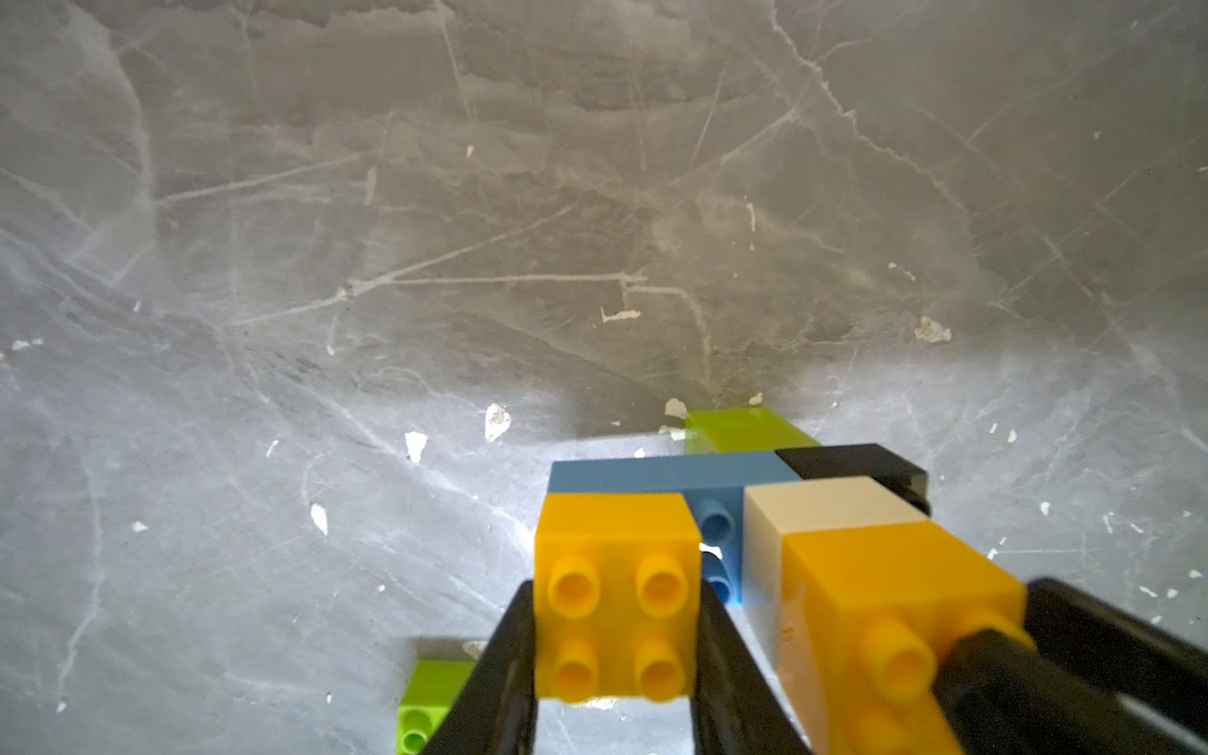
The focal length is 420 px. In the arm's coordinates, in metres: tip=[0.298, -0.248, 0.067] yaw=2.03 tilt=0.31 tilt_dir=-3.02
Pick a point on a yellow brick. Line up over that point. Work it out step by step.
Yellow brick: at (618, 546)
Going straight down, the gripper lands at: (608, 605)
Error right in the image ≈ 0.001 m
Error up in the image ≈ 0.021 m
Image right, in the arm's axes = (cos(yaw), sin(yaw)) = (cos(2.03), sin(2.03)) = (-0.443, 0.896)
Image up, in the arm's axes = (-sin(yaw), cos(yaw)) = (-0.896, -0.443)
Move = error right * image right + error up * image up = 0.001 * (-0.443, 0.896) + 0.021 * (-0.896, -0.443) = (-0.019, -0.008) m
New position = tip + move = (0.298, -0.248) + (-0.019, -0.008) = (0.279, -0.256) m
Distance to move = sqrt((-0.019)^2 + (-0.008)^2) = 0.021 m
Already lined up (within 0.02 m)? 0.021 >= 0.02, so no
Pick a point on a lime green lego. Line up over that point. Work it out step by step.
Lime green lego: at (438, 677)
Going straight down, the gripper lands at: (608, 605)
Error right in the image ≈ -0.059 m
Error up in the image ≈ -0.071 m
Image right, in the arm's axes = (cos(yaw), sin(yaw)) = (cos(2.03), sin(2.03)) = (-0.443, 0.896)
Image up, in the arm's axes = (-sin(yaw), cos(yaw)) = (-0.896, -0.443)
Move = error right * image right + error up * image up = -0.059 * (-0.443, 0.896) + (-0.071) * (-0.896, -0.443) = (0.090, -0.021) m
New position = tip + move = (0.298, -0.248) + (0.090, -0.021) = (0.388, -0.269) m
Distance to move = sqrt(0.090^2 + (-0.021)^2) = 0.092 m
Already lined up (within 0.02 m)? 0.092 >= 0.02, so no
